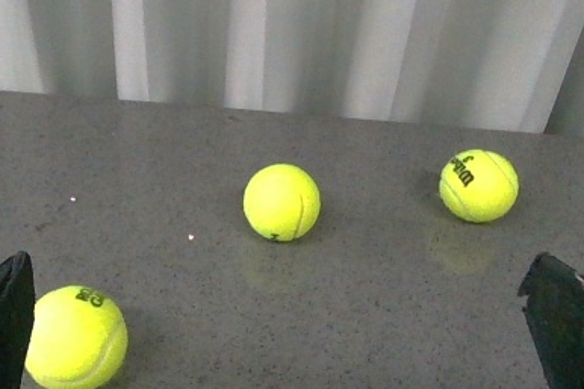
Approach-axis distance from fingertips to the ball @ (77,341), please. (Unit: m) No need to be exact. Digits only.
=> 0.18
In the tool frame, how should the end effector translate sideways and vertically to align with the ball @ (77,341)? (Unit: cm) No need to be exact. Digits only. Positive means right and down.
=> -9, 21
